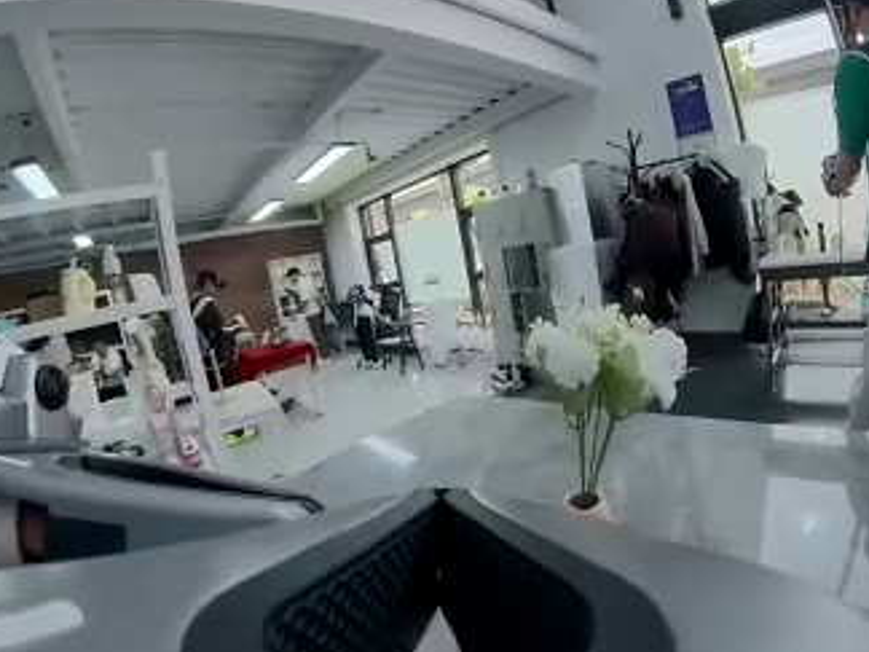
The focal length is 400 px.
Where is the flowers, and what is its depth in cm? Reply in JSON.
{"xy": [604, 358], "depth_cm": 31.7}
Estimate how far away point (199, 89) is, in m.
2.48
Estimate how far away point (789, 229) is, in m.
2.19
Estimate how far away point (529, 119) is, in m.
3.92
